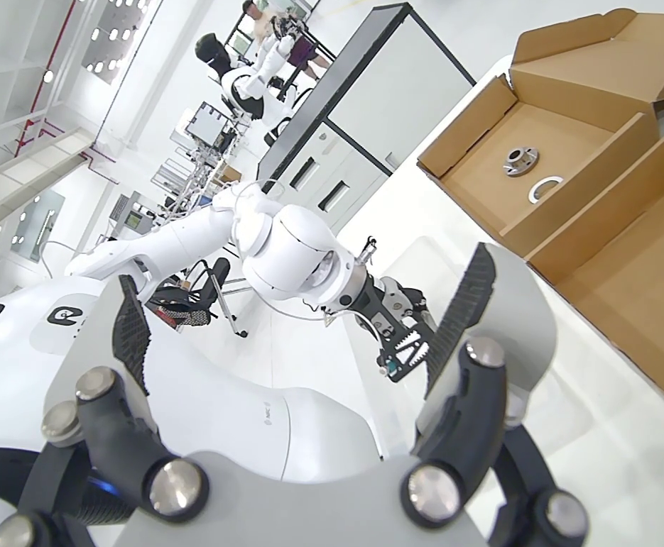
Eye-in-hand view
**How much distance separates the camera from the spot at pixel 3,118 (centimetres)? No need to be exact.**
460

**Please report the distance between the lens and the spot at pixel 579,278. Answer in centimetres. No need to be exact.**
42

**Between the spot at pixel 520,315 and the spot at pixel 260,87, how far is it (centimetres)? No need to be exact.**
207

